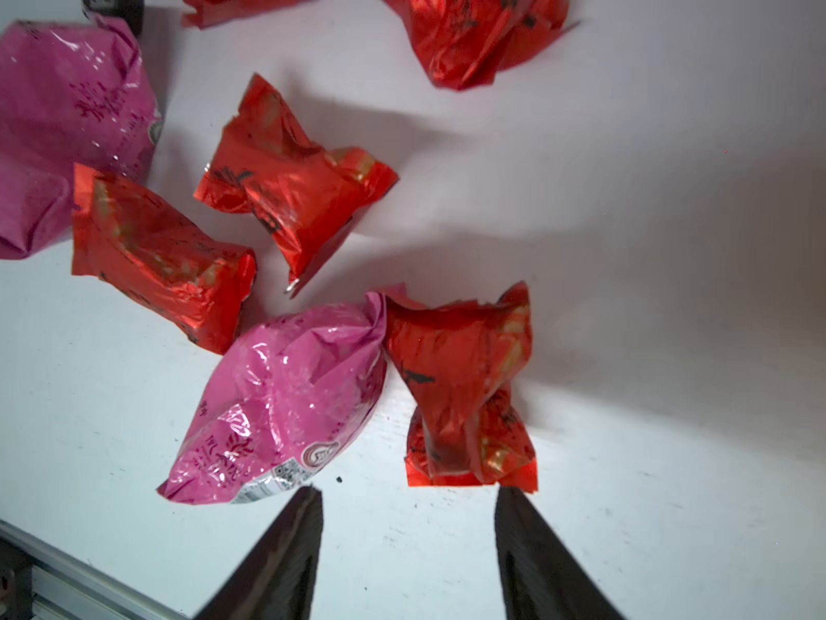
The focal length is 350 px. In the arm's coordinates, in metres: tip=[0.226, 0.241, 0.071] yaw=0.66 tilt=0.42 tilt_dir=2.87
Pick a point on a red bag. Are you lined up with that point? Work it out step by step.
Red bag: at (466, 386)
Where the gripper would land: (439, 407)
Gap right in the picture ≈ 0.015 m
Gap up in the picture ≈ 0.025 m
Picture right, in the arm's axes = (cos(yaw), sin(yaw)) = (cos(0.66), sin(0.66)) = (0.790, 0.613)
Picture up, in the arm's axes = (-sin(yaw), cos(yaw)) = (-0.613, 0.790)
Move = gap right · picture right + gap up · picture up = 0.015 · (0.790, 0.613) + 0.025 · (-0.613, 0.790) = (-0.003, 0.029) m
New position = tip + move = (0.226, 0.241) + (-0.003, 0.029) = (0.223, 0.270) m
Length of the move = √((-0.003)² + 0.029²) = 0.029 m
Lined up (within 0.02 m)? 0.029 ≥ 0.02, so no
